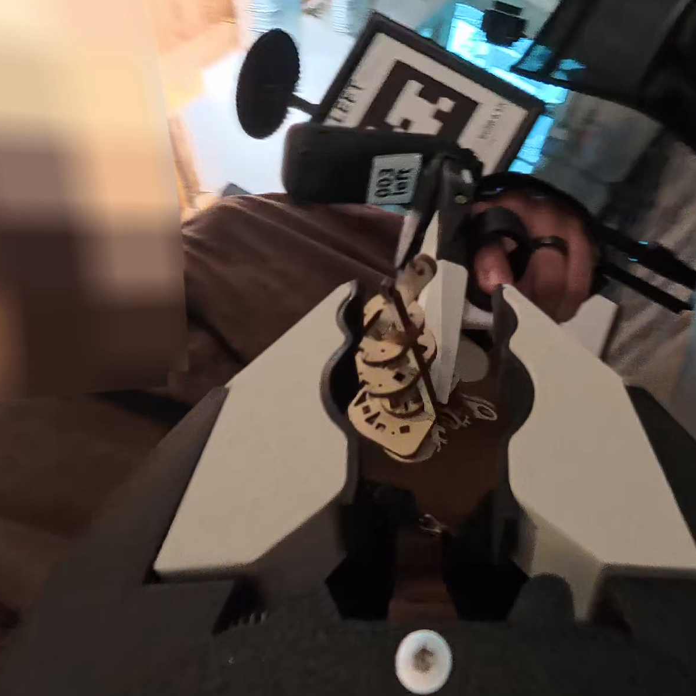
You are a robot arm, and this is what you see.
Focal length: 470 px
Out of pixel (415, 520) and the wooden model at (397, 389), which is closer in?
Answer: The wooden model at (397, 389)
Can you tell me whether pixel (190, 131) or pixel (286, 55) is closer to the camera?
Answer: Pixel (286, 55)
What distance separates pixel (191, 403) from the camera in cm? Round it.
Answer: 38 centimeters
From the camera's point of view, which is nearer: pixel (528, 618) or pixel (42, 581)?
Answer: Pixel (528, 618)
